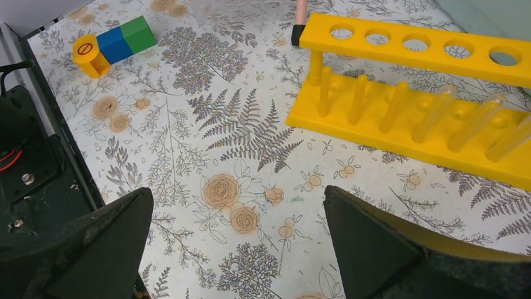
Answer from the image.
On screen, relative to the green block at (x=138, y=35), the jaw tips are lower.
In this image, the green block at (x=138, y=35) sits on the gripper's left.
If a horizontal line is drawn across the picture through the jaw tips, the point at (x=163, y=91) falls above it.
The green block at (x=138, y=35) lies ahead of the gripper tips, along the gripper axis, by 0.33 meters.
